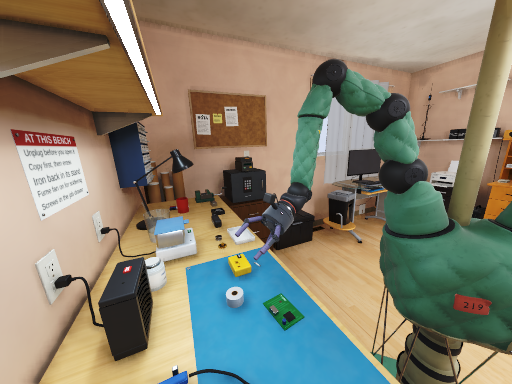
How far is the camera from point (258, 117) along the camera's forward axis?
7.488 ft

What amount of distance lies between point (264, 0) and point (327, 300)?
253.2 centimetres

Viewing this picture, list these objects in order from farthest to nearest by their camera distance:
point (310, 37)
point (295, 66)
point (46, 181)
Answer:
point (295, 66) > point (310, 37) > point (46, 181)

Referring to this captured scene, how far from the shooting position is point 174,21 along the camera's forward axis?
170.0 cm

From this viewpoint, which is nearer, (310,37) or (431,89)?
(310,37)

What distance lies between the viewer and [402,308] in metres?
0.557

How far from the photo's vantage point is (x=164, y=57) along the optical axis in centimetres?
179.8

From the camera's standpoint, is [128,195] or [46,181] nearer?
[46,181]

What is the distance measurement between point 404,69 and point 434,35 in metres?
1.096

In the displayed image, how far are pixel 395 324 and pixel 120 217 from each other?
6.612 feet

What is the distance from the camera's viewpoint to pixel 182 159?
112.3 cm

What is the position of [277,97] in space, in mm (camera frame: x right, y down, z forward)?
(271, -1189, 2343)

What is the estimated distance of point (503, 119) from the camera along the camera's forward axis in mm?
2410

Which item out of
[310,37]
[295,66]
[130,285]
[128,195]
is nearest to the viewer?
[130,285]

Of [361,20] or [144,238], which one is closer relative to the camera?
[144,238]

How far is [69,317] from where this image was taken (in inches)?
20.63

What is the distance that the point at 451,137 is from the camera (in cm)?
279.1

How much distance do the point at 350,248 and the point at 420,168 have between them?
2.168 meters

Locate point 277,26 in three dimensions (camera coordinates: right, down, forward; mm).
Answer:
(211, -1624, 1826)

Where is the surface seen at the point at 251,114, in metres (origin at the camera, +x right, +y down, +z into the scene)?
(-0.054, -0.933, 2.240)

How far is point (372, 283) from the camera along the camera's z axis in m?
1.776

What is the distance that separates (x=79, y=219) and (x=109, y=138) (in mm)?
632

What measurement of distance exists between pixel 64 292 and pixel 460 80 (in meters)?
4.562
